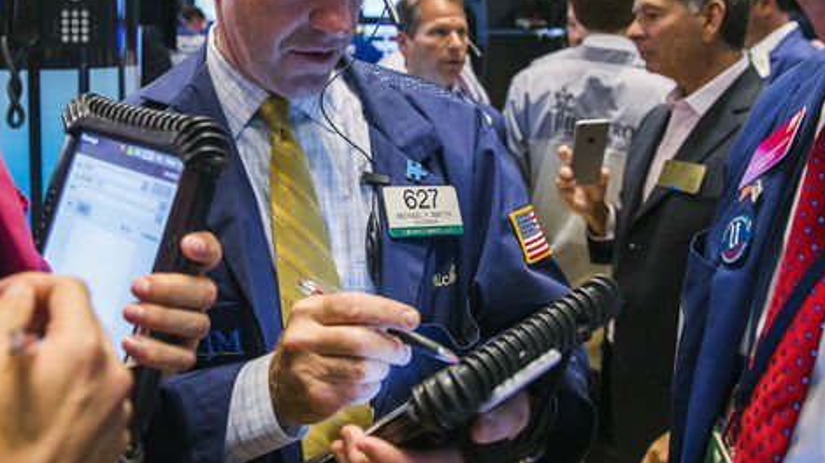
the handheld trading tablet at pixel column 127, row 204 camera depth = 0.736 metres.
